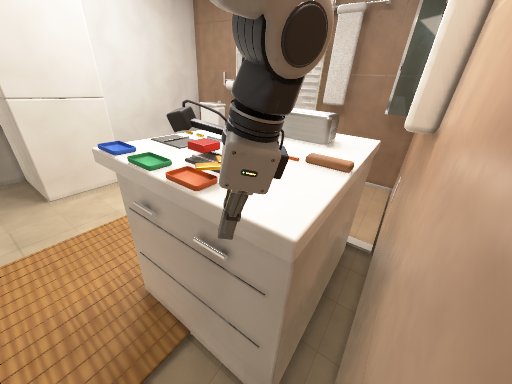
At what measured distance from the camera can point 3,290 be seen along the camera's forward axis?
1.10 m

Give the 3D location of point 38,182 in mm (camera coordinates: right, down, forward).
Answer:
(-1917, -84, 1879)

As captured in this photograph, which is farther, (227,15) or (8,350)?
(227,15)

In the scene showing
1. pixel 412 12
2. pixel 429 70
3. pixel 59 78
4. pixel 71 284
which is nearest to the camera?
pixel 429 70

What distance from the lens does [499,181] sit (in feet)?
0.53

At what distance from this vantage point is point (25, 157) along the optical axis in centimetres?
182.6

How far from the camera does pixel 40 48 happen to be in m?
1.59

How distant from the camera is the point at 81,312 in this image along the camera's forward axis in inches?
40.01

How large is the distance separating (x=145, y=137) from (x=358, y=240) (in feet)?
10.15

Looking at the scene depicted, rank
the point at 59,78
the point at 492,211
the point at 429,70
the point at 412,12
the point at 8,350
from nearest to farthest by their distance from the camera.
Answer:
the point at 492,211 → the point at 429,70 → the point at 8,350 → the point at 59,78 → the point at 412,12

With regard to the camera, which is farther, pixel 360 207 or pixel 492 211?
pixel 360 207

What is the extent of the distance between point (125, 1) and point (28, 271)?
2.97m

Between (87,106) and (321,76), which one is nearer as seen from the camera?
(87,106)

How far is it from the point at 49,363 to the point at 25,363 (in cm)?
8.9

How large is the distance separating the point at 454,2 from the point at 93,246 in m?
1.95

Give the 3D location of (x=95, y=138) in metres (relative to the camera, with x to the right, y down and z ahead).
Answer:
(-1.535, -0.512, 2.039)

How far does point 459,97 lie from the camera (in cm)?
44.3

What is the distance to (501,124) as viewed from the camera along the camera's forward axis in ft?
0.63

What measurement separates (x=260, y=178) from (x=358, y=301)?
126.9cm

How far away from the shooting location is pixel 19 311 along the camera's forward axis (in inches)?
39.61

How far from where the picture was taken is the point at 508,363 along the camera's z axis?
0.312ft

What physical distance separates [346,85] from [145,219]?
2363 millimetres

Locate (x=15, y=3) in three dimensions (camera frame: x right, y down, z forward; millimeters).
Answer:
(-1620, -1269, 1435)
